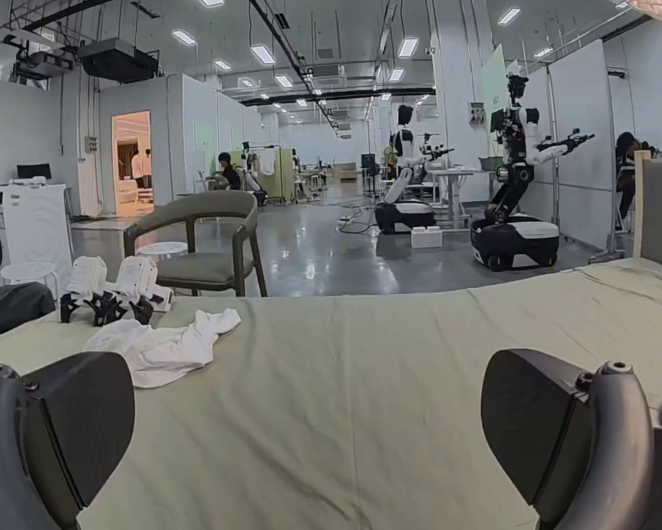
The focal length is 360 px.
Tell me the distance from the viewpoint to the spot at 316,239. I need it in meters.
4.370 meters

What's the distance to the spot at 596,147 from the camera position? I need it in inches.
91.8 inches

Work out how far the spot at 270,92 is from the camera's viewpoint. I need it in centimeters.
747.2 centimeters

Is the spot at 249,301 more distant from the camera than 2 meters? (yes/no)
No

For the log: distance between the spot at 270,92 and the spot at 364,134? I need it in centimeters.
245.9 centimeters

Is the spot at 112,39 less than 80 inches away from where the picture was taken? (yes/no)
No

